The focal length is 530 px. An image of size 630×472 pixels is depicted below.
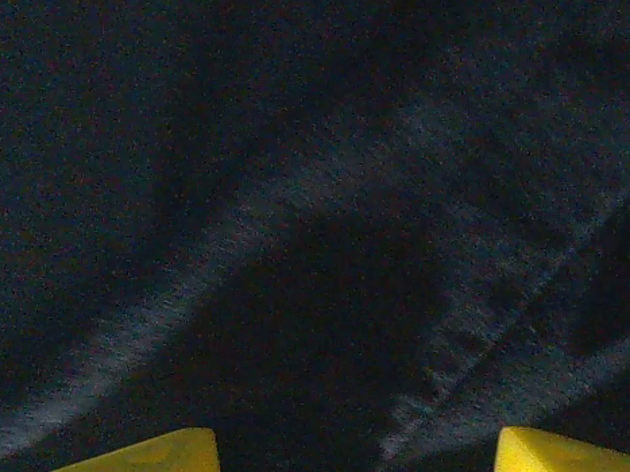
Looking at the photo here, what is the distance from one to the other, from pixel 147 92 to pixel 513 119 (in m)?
0.077

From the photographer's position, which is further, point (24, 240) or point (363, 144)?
point (24, 240)

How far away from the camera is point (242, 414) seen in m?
0.120

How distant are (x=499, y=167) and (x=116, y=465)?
0.272 ft

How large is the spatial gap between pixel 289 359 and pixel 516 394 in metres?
0.049

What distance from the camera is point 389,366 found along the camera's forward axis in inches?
4.41

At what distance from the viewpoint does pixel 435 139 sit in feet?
0.338

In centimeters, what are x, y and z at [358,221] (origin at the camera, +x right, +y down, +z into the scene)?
(0.9, -0.3, 11.0)

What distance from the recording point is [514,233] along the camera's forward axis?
4.01 inches

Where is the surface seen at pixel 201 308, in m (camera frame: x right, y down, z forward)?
(-0.025, 0.016, 0.121)

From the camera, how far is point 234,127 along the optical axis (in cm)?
11.4

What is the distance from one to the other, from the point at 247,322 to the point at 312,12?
6.6 cm

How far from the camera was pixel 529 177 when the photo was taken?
99mm

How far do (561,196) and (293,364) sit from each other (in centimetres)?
6.6

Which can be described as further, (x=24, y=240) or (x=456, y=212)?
(x=24, y=240)

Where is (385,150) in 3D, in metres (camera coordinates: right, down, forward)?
(0.014, -0.017, 0.106)

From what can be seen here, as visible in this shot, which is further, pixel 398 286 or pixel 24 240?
pixel 24 240

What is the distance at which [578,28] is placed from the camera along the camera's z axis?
3.64 inches

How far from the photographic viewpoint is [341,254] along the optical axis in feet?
0.366

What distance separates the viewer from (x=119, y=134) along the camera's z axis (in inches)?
4.81

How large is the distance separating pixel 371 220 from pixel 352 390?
0.123 ft
